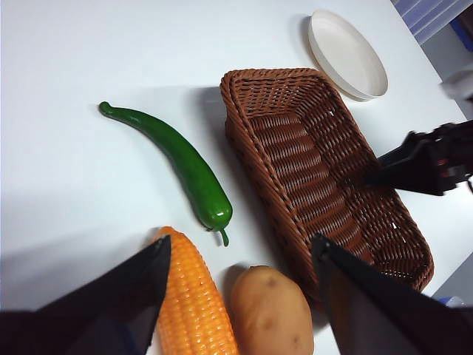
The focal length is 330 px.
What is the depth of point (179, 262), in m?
0.25
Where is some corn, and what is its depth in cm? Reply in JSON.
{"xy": [194, 327], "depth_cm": 23.2}
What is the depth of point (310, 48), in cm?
61.2
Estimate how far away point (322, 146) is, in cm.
45.6
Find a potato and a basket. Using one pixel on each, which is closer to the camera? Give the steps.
Potato: pixel (268, 303), depth ≈ 26.5 cm
Basket: pixel (304, 153), depth ≈ 44.0 cm
Comparison: 26.5 < 44.0
Answer: potato
